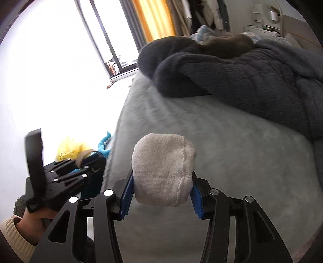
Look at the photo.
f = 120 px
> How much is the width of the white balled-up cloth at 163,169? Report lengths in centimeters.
about 5.2 cm
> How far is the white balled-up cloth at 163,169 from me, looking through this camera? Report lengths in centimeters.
about 9.7 cm
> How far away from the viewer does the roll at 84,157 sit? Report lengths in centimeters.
about 19.1 cm
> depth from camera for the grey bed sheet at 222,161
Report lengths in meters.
about 0.184 m
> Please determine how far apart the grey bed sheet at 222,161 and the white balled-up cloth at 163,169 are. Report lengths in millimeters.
about 132 mm
